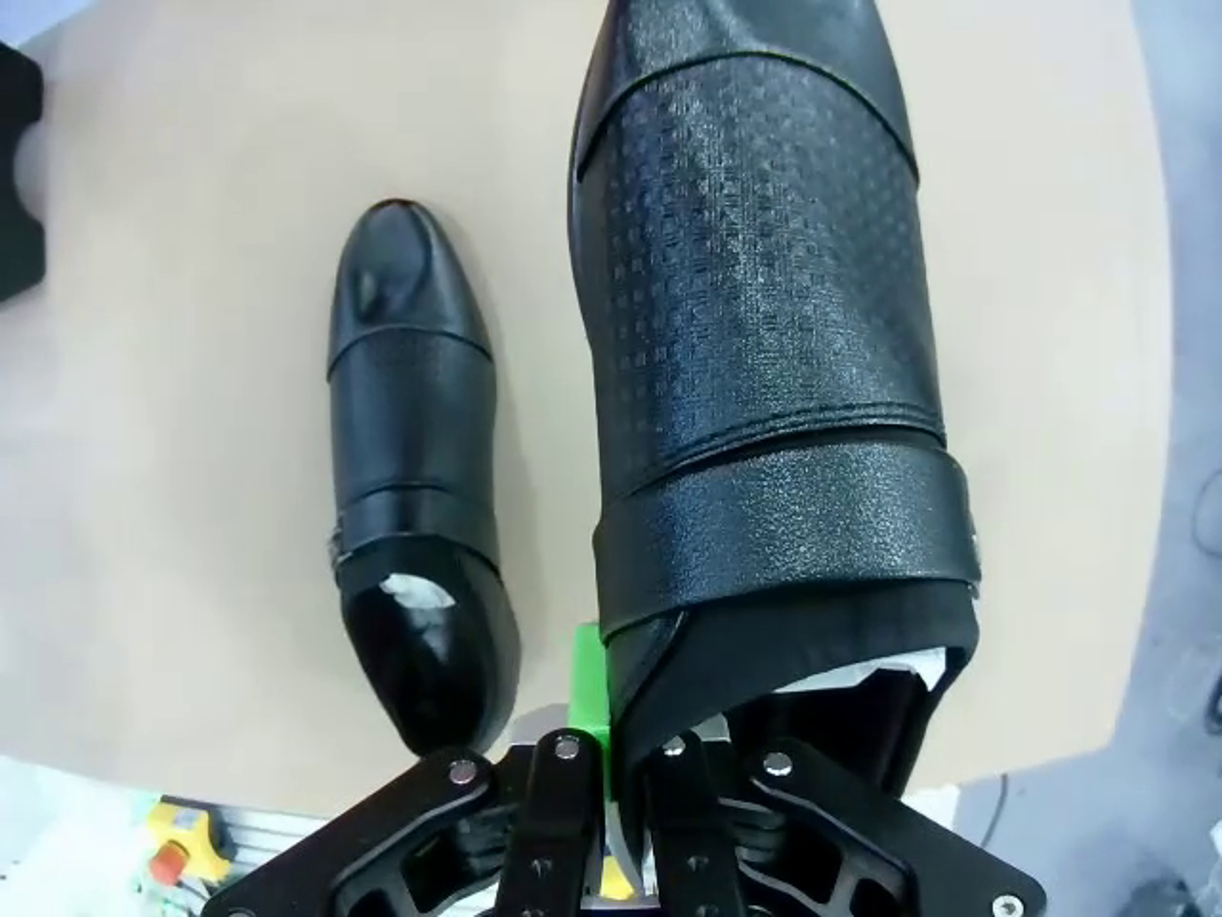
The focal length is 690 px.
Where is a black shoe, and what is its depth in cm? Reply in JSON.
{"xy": [430, 625], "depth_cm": 28.6}
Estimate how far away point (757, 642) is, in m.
0.100
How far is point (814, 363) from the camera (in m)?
0.104
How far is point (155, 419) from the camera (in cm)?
36.4
